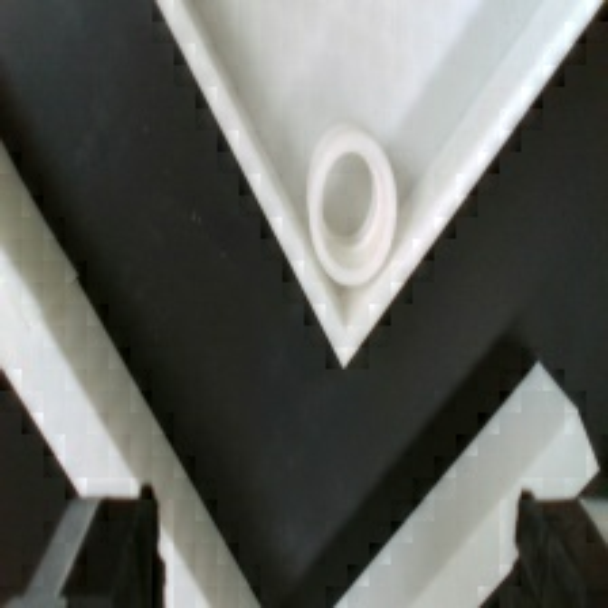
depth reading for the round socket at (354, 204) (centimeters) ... 18.6
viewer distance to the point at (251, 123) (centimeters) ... 17.3
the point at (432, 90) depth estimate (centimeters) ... 17.8
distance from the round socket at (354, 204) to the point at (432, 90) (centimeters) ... 4.1
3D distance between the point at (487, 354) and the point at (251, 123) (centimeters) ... 12.4
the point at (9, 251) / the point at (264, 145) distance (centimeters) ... 10.0
